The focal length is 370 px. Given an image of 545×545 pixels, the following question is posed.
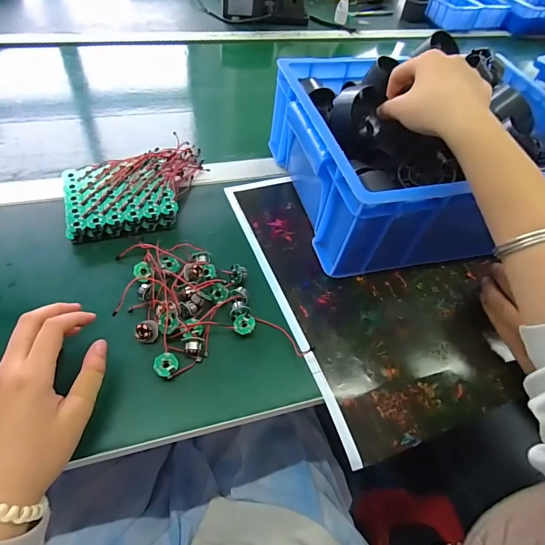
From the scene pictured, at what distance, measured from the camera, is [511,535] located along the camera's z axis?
0.47 m

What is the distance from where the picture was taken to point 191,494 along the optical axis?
0.52 meters

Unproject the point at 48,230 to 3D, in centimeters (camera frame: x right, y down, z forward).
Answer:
(-25.1, -4.7, 40.0)

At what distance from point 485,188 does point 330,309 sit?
0.587ft

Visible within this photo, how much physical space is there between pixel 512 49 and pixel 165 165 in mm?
1090

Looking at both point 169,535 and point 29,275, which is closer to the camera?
point 29,275

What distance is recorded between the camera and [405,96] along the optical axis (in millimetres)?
348

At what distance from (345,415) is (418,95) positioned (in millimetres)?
295

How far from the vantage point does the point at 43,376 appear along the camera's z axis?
0.26 metres

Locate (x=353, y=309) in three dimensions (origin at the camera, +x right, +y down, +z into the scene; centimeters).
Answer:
(8.5, 3.9, 40.5)

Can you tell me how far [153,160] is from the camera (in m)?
0.46

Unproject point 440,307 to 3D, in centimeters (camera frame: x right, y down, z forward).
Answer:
(18.5, 3.8, 42.6)

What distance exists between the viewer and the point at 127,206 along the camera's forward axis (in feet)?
1.35

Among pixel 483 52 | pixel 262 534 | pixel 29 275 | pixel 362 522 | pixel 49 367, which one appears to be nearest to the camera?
pixel 49 367

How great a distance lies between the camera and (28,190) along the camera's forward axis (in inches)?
16.72

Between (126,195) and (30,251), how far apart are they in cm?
11.9

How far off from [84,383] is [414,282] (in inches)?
13.86

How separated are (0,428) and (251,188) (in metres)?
0.37

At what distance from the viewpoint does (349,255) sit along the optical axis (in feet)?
1.33

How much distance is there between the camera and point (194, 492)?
1.717ft

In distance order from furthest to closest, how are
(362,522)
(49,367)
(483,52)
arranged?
(362,522)
(483,52)
(49,367)

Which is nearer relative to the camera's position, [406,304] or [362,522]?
[406,304]

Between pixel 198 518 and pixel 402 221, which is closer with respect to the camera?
pixel 402 221
